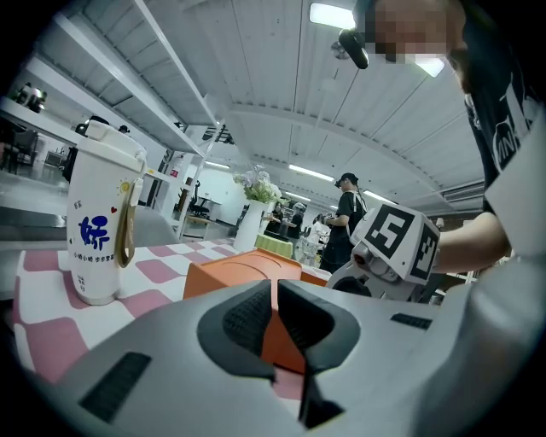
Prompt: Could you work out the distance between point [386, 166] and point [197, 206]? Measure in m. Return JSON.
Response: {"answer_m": 5.00}

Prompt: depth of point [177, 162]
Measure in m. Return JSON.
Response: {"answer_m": 1.27}

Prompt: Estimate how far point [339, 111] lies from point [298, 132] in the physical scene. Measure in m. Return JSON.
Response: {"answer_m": 1.00}

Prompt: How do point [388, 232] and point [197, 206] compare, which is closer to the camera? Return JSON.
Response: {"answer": "point [388, 232]"}

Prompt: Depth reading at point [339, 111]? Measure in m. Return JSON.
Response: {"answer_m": 1.57}

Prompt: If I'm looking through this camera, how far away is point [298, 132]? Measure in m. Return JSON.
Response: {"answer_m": 2.42}

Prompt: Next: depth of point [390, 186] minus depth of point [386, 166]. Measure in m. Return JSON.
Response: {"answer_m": 0.60}

